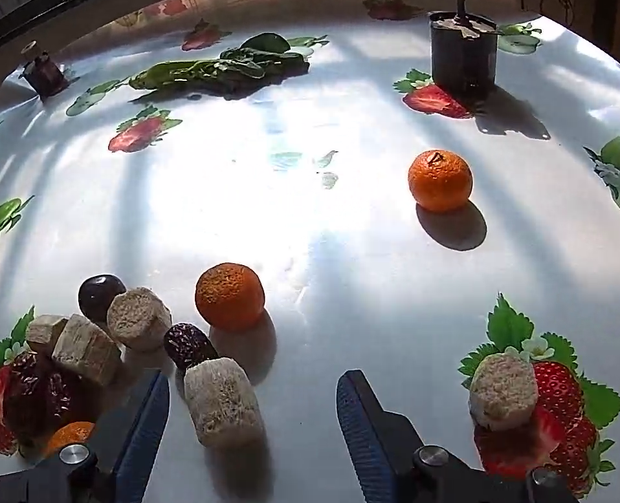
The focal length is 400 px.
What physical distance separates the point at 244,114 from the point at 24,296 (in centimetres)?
22.4

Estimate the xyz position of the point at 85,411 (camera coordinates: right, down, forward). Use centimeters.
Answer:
(-9.9, 7.2, 14.8)

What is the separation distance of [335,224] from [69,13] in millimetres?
1356

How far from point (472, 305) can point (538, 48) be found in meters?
0.351

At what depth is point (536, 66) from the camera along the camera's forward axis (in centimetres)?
32.4

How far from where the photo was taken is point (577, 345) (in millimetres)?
149

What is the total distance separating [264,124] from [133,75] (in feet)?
0.957

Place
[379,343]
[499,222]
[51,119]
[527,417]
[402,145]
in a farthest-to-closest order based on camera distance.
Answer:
[51,119] > [402,145] > [499,222] > [379,343] > [527,417]

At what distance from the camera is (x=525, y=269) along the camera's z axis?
0.593 ft

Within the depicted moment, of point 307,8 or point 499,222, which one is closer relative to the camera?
point 499,222

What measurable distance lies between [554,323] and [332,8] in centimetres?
50.3

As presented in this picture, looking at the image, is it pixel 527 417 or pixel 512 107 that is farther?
pixel 512 107

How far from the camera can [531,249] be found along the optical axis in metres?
0.188

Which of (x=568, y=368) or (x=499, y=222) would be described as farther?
(x=499, y=222)

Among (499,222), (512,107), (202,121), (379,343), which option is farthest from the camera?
(202,121)

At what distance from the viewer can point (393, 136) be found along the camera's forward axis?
0.881ft

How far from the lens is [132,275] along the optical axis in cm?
21.3

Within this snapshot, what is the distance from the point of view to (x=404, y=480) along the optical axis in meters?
0.072

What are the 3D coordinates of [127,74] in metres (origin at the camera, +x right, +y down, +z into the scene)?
(-0.245, -0.253, 0.473)

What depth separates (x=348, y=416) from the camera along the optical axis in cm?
10.7

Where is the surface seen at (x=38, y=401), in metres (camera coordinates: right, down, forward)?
(-0.126, 0.070, 0.145)

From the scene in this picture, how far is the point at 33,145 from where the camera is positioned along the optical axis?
0.385 metres

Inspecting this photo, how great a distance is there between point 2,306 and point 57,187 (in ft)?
0.432
